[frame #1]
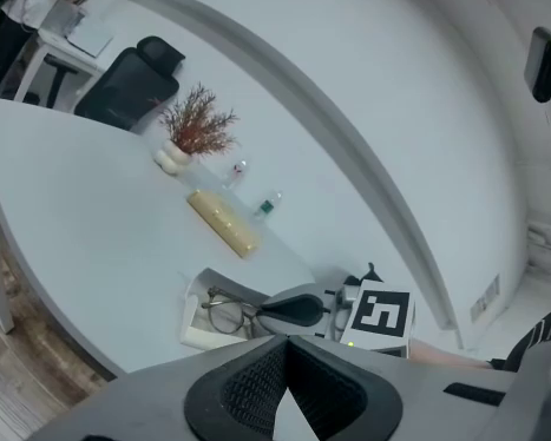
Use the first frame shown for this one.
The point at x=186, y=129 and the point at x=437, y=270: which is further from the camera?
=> the point at x=437, y=270
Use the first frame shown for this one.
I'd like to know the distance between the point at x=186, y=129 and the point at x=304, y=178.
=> ~0.734 m
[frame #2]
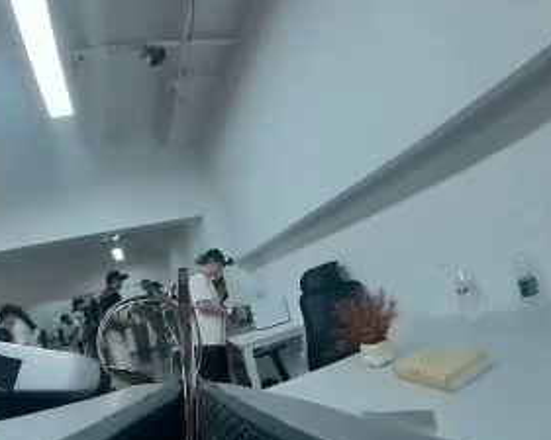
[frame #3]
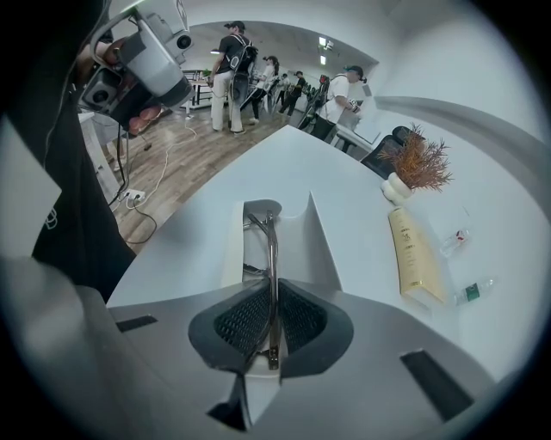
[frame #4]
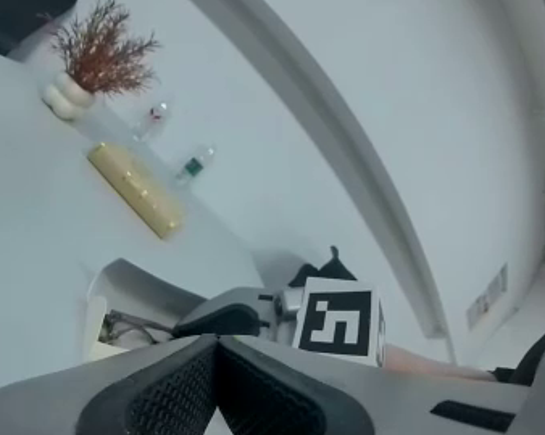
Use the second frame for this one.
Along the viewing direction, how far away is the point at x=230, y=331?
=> ~2.627 m
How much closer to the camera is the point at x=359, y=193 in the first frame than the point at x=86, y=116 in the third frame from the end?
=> 1.475 m
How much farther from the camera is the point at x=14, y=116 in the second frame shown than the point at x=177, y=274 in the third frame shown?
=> 2.056 m
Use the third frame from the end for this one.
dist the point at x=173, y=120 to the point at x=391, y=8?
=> ~2.516 m
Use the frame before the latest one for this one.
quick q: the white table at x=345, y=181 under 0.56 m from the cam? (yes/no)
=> yes
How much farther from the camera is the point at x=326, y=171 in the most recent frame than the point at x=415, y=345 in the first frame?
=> 1.028 m
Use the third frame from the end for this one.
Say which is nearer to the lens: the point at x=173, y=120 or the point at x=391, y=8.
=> the point at x=391, y=8
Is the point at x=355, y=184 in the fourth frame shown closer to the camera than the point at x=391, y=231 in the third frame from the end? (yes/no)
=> yes
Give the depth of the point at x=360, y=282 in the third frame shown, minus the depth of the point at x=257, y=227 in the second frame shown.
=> -2.465 m
